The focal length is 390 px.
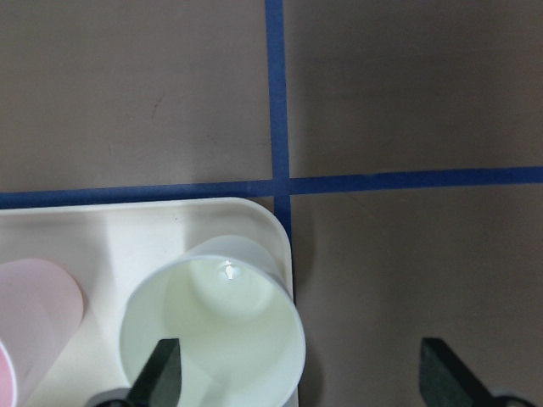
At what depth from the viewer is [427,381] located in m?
0.140

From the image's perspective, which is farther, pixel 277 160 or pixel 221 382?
pixel 277 160

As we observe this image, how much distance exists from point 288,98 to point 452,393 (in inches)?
6.45

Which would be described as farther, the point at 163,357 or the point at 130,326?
the point at 130,326

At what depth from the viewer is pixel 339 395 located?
25.3cm

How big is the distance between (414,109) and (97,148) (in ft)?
0.602

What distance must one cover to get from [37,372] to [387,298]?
190 mm

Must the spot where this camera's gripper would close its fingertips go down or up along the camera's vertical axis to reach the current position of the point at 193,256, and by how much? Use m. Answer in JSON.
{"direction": "up", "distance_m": 0.034}

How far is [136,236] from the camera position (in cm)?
23.3

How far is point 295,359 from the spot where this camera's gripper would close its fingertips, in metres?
0.019

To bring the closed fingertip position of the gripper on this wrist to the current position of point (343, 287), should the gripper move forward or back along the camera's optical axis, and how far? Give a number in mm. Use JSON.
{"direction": "forward", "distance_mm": 81}

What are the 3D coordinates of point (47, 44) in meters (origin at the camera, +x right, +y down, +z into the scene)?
(-0.125, -0.089, 0.218)

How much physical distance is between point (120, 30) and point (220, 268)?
146mm

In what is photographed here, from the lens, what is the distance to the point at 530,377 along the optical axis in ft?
0.824

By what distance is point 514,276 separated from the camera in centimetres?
24.0

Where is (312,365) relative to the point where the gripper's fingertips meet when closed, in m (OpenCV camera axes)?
(0.012, 0.044, 0.089)

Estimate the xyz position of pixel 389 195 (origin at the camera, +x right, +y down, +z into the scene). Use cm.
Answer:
(6.9, -0.6, 23.2)

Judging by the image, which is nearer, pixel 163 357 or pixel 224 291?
pixel 163 357

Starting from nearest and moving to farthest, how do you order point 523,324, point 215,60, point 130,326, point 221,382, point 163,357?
1. point 163,357
2. point 130,326
3. point 221,382
4. point 215,60
5. point 523,324

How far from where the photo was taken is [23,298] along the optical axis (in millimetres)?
185

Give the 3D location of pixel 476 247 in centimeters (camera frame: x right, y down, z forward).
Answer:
(12.2, 2.5, 23.7)

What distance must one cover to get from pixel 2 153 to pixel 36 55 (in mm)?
60

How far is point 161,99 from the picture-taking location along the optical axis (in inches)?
8.77

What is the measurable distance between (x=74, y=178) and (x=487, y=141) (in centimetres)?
24.1

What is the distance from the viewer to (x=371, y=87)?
0.730 ft

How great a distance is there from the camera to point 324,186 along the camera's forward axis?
231 mm

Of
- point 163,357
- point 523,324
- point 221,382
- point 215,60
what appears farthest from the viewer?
point 523,324
